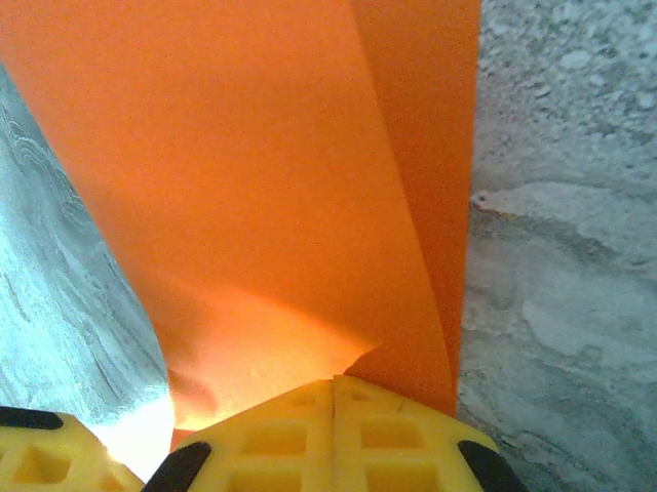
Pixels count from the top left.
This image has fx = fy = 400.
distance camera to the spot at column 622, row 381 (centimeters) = 6.0
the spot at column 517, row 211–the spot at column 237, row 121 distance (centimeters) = 5.9
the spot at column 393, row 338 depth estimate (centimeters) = 8.2
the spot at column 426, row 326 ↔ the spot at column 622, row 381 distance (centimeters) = 3.1
